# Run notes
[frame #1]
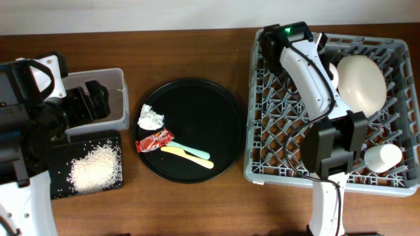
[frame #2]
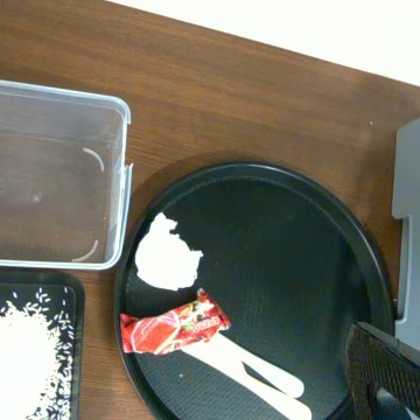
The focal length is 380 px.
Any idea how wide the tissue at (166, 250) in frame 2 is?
8.3 cm

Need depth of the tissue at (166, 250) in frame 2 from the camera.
47.2 cm

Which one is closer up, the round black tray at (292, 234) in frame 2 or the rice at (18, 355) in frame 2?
the rice

